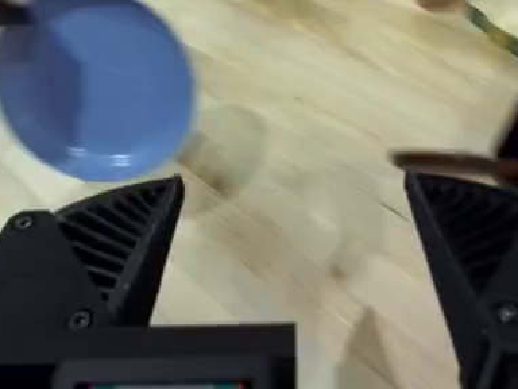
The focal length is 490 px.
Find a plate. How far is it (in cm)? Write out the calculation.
Location: (93, 79)
Opposite edges: (32, 154), (157, 16)
Apparent span = √((157 - 32)² + (154 - 16)²) = 186 px
True span ≈ 16.8 cm
Depth = focal length × true span / apparent span = 490 × 16.8 / 186 = 44.3 cm
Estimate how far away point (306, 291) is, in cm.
49.4
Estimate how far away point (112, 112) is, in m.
0.461
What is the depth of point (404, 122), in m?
0.548
